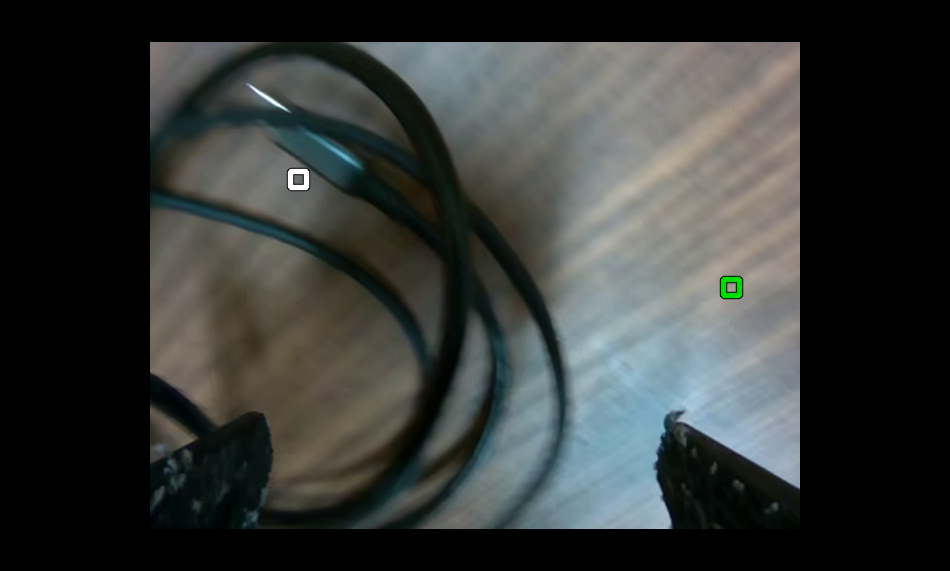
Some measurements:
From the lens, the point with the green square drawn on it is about 132 millimetres away.
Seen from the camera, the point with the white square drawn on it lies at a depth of 117 millimetres.
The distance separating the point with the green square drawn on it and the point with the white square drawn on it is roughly 128 millimetres.
